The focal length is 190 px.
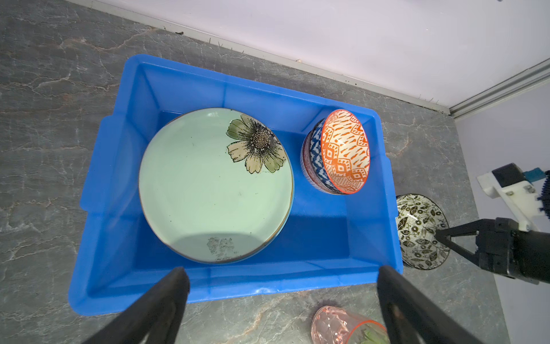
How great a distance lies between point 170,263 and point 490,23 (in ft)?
2.264

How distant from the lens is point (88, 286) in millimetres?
162

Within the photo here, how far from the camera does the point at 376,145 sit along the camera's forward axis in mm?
319

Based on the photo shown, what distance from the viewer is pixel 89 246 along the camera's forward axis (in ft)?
0.548

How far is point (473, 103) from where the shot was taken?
1.883ft

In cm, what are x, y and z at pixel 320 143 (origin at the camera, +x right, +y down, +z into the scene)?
(5.5, -3.2, 25.8)

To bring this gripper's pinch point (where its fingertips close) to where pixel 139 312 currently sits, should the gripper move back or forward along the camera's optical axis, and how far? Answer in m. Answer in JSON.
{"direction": "back", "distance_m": 0.028}

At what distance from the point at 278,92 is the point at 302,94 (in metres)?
0.037

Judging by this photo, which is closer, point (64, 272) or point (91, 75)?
point (64, 272)

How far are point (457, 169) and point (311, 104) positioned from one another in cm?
51.6

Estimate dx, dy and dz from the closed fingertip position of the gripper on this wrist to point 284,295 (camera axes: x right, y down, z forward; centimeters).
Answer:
(1.0, 13.4, 20.9)

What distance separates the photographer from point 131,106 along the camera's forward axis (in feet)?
0.694

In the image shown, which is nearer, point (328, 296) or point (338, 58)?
point (328, 296)

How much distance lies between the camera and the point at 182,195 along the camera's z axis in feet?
0.823

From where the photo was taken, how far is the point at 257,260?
0.294 meters

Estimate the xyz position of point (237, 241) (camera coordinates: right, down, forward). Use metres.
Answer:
(-0.054, 0.090, 0.257)

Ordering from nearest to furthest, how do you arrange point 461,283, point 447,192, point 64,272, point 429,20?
point 64,272 < point 429,20 < point 461,283 < point 447,192

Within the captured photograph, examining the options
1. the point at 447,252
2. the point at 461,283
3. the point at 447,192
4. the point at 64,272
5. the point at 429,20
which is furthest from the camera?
the point at 447,192

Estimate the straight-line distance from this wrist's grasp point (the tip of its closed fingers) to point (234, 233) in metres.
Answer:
0.181

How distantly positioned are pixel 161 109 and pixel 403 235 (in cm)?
47.2

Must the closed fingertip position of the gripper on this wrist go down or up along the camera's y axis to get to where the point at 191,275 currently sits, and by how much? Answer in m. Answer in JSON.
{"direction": "down", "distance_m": 0.064}

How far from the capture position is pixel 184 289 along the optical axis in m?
0.093

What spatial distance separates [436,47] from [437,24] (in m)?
0.059

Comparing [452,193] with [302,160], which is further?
[452,193]

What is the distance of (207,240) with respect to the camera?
24.7 centimetres

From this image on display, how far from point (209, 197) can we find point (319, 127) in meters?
0.178

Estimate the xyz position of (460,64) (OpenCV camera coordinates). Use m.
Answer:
(0.441, -0.237, 0.469)
